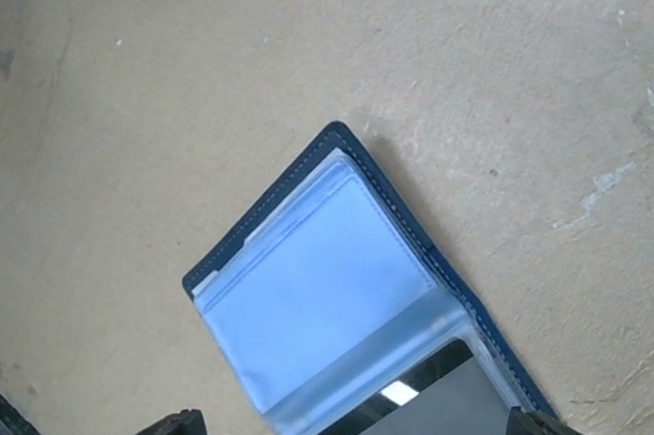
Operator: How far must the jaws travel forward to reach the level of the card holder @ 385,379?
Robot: 4.4 cm along the approach axis.
